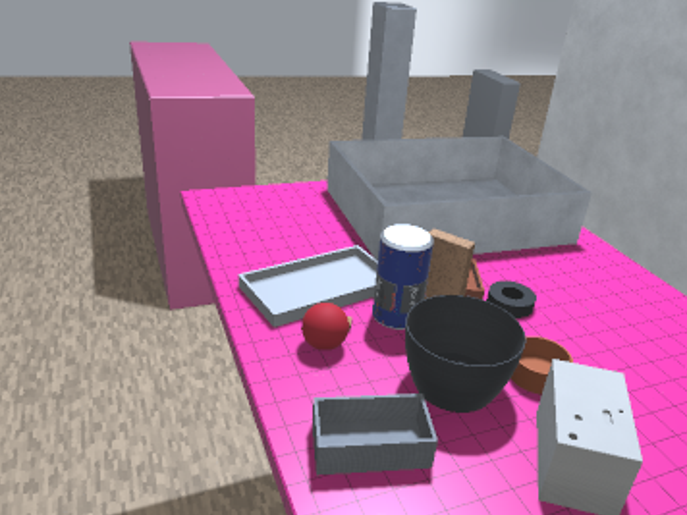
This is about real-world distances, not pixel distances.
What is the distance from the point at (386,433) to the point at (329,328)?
5.5 inches
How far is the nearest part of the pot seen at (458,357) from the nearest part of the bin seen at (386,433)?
0.6 inches
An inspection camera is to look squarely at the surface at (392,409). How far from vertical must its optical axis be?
89 deg
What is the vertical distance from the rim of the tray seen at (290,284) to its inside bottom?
0.6 inches
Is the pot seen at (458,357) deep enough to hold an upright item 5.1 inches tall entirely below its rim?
nope
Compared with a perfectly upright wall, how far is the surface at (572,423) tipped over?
89 deg
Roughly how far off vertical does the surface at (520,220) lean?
0 deg
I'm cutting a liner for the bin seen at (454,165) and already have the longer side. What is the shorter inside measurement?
10.6 inches
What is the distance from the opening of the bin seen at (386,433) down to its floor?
1.3 inches
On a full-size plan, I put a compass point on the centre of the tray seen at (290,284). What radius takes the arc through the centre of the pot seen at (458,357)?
9.8 inches
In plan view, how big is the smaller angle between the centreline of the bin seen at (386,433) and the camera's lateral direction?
6 deg
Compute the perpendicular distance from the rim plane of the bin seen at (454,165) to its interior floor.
3.4 inches
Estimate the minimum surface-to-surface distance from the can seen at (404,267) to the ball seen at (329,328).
2.2 inches
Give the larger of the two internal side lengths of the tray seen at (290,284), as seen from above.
7.3 inches
